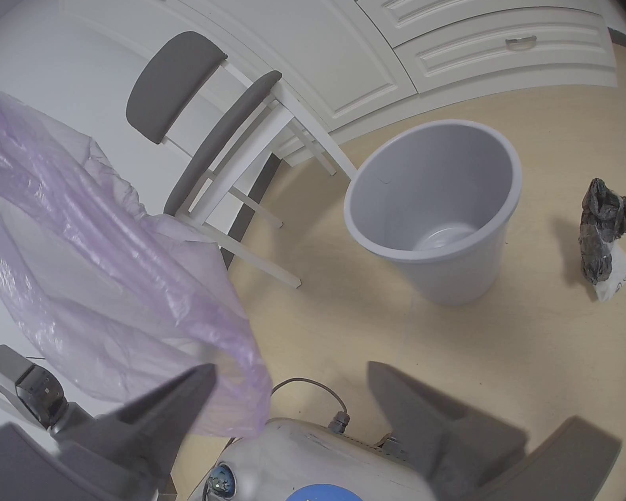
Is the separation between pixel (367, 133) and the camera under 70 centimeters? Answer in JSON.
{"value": false}
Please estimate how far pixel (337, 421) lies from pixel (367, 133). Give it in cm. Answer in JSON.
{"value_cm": 99.1}
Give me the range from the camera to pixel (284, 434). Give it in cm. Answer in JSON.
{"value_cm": 17.1}
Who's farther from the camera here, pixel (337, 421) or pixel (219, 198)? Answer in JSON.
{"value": "pixel (219, 198)"}
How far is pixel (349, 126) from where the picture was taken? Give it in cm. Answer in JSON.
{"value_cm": 83.1}
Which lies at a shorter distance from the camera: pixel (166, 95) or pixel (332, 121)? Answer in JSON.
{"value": "pixel (166, 95)"}
